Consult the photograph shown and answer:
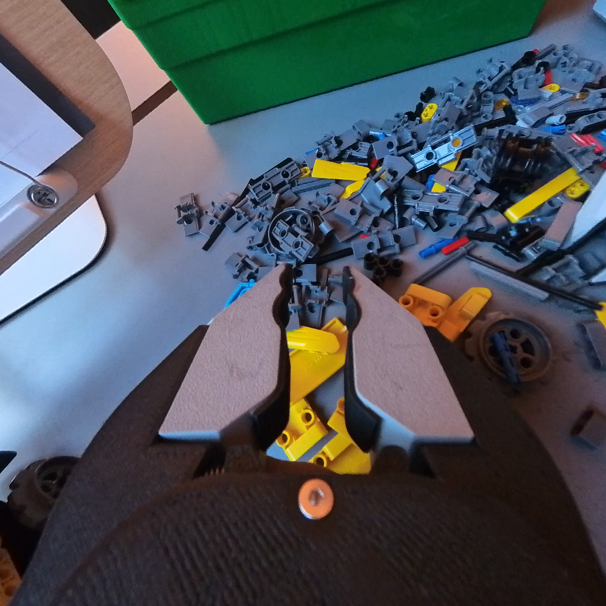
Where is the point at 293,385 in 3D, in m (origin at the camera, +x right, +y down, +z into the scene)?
(-0.004, 0.045, 0.159)

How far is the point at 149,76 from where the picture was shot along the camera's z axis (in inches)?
11.90

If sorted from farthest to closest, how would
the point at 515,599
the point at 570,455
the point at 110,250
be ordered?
the point at 110,250 > the point at 570,455 > the point at 515,599

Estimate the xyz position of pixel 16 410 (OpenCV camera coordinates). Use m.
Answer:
(-0.188, 0.071, 0.206)

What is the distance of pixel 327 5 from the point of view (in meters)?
0.178

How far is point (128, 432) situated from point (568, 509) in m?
0.087

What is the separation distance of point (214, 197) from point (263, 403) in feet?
0.645

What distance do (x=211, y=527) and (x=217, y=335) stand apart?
5.2cm

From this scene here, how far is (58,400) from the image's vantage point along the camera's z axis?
0.200 metres

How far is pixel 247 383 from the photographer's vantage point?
3.02 inches

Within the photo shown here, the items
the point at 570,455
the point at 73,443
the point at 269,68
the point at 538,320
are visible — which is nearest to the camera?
the point at 570,455

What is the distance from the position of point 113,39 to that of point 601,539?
0.575m

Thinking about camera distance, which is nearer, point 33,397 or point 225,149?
point 33,397

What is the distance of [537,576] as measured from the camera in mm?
41

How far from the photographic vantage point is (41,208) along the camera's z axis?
156 millimetres

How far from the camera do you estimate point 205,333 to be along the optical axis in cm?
9.3

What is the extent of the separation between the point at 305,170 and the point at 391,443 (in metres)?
0.194

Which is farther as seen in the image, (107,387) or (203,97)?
(203,97)

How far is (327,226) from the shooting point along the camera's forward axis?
175 mm

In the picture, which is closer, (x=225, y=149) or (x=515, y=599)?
(x=515, y=599)

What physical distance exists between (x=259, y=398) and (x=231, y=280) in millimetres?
138

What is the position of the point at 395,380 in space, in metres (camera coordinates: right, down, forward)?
(0.024, 0.020, 0.075)

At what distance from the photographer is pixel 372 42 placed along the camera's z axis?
7.91 inches
